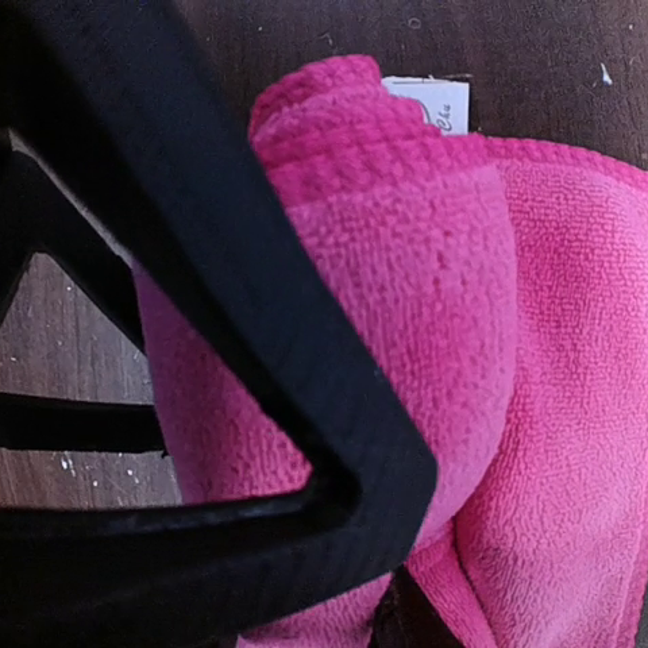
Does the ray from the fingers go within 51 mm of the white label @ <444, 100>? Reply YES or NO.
NO
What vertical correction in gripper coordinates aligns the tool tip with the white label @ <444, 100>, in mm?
96 mm up
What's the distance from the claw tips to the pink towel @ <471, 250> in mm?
approx. 75 mm
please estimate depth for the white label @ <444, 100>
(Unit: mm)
approx. 94 mm
